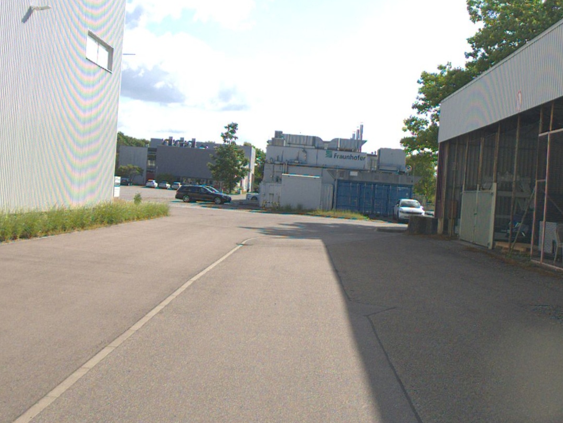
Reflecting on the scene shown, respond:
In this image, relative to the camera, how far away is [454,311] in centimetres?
1167

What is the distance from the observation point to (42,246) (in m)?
17.7

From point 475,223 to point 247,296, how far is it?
18856mm

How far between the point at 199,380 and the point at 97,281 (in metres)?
6.37

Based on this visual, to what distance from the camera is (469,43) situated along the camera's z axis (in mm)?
41574

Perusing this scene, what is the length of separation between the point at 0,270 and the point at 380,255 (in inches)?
469

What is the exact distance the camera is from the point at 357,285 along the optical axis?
14.6 metres

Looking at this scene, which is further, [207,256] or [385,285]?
[207,256]

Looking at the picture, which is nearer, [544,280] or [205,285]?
[205,285]

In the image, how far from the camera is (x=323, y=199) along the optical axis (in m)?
68.4

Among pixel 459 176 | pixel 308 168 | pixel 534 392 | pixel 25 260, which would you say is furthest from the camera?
pixel 308 168

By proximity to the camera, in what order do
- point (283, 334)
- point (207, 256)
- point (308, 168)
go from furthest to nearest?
1. point (308, 168)
2. point (207, 256)
3. point (283, 334)

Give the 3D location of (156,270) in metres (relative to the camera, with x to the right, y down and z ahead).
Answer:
(-2.25, 1.01, 15.41)

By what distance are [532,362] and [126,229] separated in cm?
1953

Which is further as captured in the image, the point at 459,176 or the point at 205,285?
the point at 459,176

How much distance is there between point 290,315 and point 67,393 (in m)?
4.57

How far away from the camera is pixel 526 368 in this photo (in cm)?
799

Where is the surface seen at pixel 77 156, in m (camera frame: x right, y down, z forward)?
(-7.56, -1.93, 31.80)

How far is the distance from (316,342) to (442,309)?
3.66m

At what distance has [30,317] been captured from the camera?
9485 mm

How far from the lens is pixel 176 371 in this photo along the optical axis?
7.40 m

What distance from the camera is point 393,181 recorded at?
65.8 meters

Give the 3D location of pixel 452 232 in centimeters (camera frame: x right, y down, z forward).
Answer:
(702, 83, 3463)
